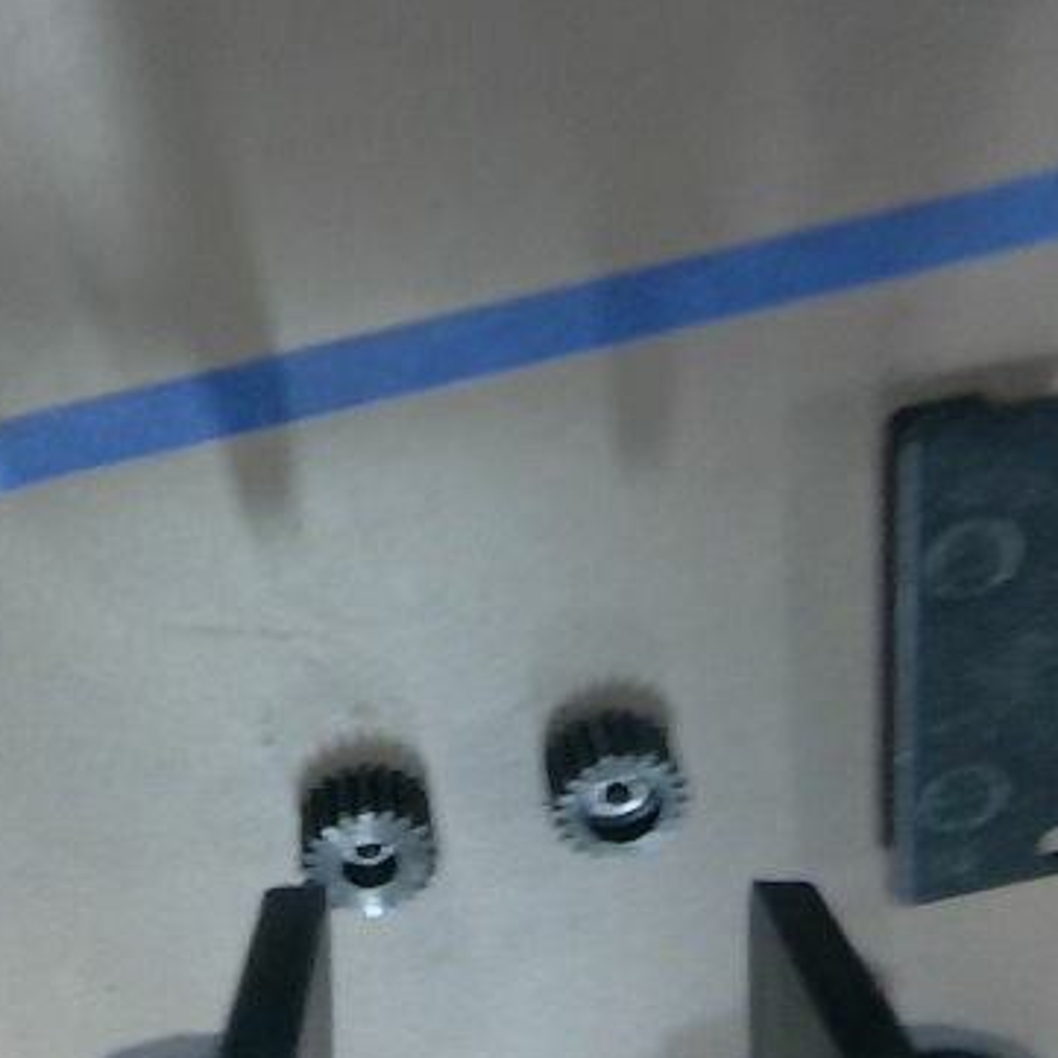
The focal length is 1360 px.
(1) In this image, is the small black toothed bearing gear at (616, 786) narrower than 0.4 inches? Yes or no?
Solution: No
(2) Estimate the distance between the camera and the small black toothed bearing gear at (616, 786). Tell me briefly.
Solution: 8.5 inches.
